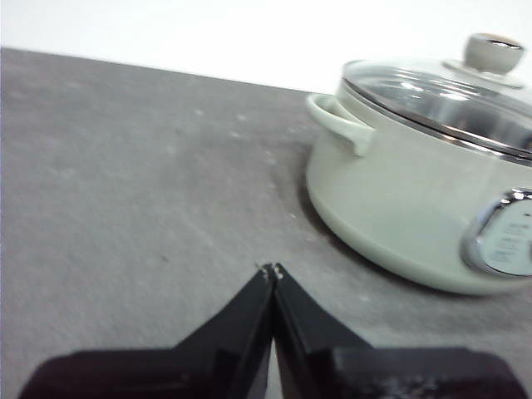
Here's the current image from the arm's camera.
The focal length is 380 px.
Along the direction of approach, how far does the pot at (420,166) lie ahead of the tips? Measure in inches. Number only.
5.7

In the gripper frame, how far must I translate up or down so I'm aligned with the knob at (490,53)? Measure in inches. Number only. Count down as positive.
-3.0

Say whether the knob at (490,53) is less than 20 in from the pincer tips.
yes

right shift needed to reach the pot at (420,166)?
yes

